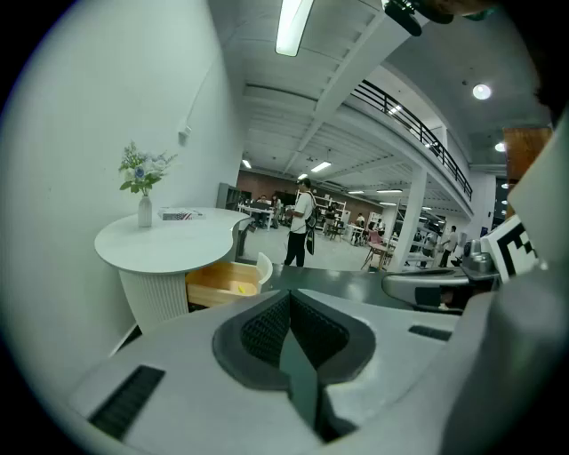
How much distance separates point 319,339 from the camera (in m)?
0.07

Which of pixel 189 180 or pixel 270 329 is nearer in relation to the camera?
pixel 270 329

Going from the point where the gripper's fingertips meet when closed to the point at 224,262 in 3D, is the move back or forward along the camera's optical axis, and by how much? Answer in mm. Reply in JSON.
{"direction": "forward", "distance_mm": 485}

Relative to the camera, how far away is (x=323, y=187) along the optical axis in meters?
4.82

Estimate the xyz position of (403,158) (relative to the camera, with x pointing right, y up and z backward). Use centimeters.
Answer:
(229.2, 132.1, -197.5)

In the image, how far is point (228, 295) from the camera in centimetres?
38.7

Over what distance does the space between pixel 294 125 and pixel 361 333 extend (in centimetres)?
322.8

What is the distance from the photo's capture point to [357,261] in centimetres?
340.4

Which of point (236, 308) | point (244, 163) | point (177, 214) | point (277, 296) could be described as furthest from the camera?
point (244, 163)

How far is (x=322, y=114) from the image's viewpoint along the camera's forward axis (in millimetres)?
1592

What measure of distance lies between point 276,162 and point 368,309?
518.5 centimetres

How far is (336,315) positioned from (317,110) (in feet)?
7.48

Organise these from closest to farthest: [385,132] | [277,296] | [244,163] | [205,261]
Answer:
[277,296] < [205,261] < [385,132] < [244,163]

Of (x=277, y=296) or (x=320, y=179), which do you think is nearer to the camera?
(x=277, y=296)

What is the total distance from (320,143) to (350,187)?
2.65 metres

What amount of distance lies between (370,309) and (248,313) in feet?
0.23

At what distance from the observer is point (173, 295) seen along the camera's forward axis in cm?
27.4

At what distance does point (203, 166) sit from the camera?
1.14 m

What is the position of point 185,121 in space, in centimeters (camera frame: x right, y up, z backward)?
(-69.1, 71.8, -64.9)

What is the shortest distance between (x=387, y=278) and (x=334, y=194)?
5.11m

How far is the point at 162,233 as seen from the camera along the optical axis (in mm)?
404

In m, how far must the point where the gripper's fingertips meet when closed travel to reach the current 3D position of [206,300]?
0.44

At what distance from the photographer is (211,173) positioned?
1.36 meters

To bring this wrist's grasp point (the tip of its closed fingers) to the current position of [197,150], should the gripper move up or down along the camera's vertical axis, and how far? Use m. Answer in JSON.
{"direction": "up", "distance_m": 0.710}

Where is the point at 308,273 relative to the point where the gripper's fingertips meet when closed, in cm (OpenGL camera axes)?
(32.1, -66.6, -184.0)

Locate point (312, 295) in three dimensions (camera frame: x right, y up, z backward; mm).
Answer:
(19, -51, -90)

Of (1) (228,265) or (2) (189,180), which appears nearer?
(1) (228,265)
